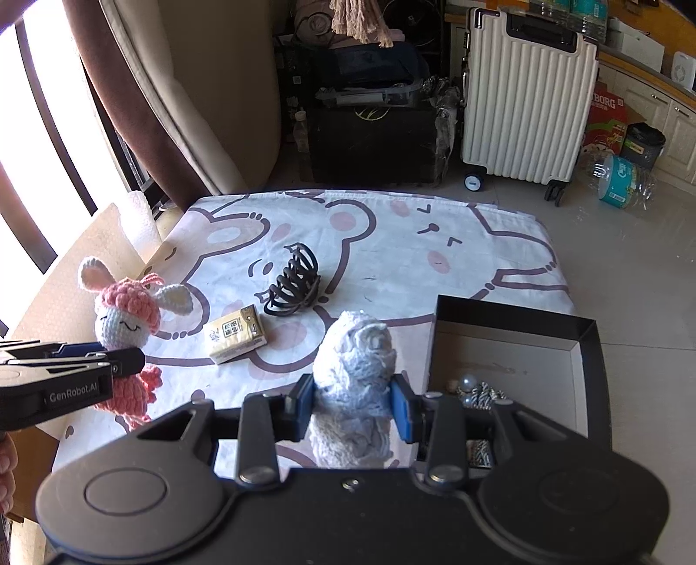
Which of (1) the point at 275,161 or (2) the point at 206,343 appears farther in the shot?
(1) the point at 275,161

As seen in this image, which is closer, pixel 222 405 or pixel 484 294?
pixel 222 405

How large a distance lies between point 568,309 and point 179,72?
2.398 feet

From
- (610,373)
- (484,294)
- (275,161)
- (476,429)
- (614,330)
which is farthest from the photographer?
(275,161)

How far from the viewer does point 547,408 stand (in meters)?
0.311

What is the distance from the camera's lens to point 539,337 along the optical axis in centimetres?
34.7

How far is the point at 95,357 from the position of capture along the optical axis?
0.140 meters

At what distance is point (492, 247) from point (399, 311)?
0.655ft

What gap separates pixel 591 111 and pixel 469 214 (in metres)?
0.867

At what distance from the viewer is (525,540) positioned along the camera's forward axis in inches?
1.38

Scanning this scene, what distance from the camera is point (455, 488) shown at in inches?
2.04

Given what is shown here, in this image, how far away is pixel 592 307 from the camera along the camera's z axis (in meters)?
0.596

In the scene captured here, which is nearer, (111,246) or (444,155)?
(111,246)

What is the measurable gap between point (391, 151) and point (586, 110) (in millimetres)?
568

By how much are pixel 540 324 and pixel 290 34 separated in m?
1.090

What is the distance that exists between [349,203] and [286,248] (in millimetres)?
145

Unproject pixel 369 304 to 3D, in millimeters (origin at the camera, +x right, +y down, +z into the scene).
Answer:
(19, 4, 422)

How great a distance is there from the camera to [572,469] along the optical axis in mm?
49

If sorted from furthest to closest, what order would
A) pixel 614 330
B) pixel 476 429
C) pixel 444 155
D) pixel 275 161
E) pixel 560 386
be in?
pixel 275 161 → pixel 444 155 → pixel 614 330 → pixel 560 386 → pixel 476 429

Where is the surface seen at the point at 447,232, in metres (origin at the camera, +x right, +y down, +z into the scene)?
(0.151, -0.112, 0.504)

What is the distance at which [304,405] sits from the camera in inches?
4.23

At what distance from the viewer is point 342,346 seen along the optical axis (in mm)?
131

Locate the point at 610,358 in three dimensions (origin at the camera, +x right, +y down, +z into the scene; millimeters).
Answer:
(535, 118, 513)
